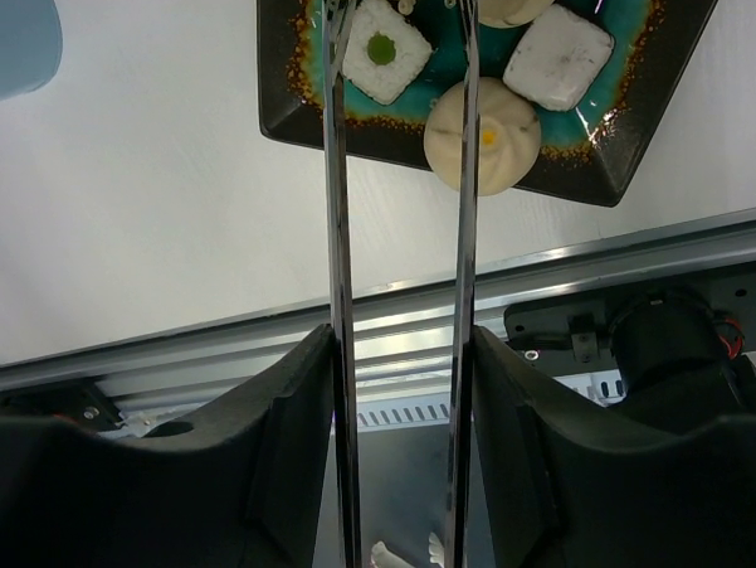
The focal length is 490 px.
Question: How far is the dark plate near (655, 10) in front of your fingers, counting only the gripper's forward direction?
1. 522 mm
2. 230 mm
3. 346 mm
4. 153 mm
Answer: 4

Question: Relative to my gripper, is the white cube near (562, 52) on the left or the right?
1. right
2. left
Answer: 1

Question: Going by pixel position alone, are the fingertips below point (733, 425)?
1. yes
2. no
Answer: 2

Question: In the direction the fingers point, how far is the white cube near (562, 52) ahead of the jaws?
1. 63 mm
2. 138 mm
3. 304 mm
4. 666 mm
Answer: 2

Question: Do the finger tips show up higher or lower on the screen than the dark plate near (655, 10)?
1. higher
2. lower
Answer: 2

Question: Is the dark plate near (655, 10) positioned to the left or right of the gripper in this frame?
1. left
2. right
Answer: 2

